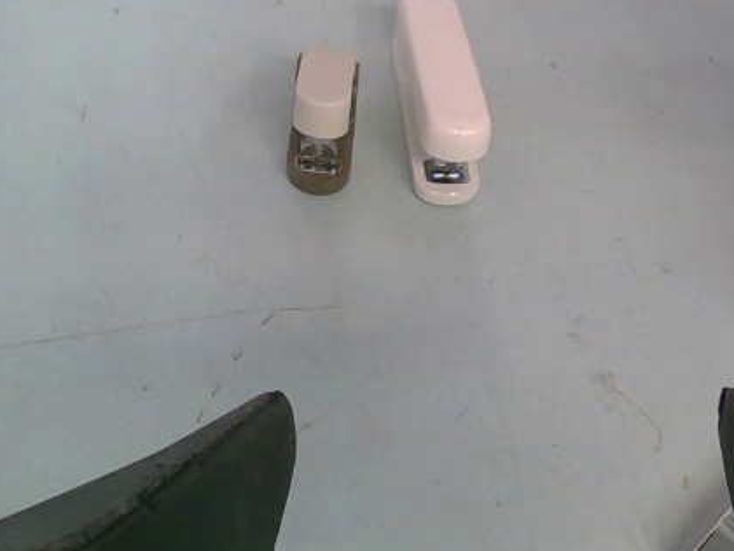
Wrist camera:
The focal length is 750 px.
Operator: Is the spot at pixel (271, 275) at a shallower depth than the spot at pixel (401, 487)?
(A) Yes
(B) No
Robot: B
Operator: What's the distance from my viewpoint to the spot at pixel (533, 380)?
(A) 55.8 centimeters
(B) 29.6 centimeters
(C) 15.7 centimeters
(D) 8.3 centimeters
Robot: B
Operator: What's the camera's distance to the spot at pixel (102, 193)?
(A) 47.6 centimeters
(B) 32.9 centimeters
Robot: B
Operator: Ranking the spot at pixel (476, 347) and the spot at pixel (563, 126) by distance from the camera, which comes out farther?
(A) the spot at pixel (476, 347)
(B) the spot at pixel (563, 126)
Robot: B
Operator: what depth is the spot at pixel (470, 223) at
(A) 105.2 centimeters
(B) 33.8 centimeters
(C) 59.6 centimeters
Robot: B
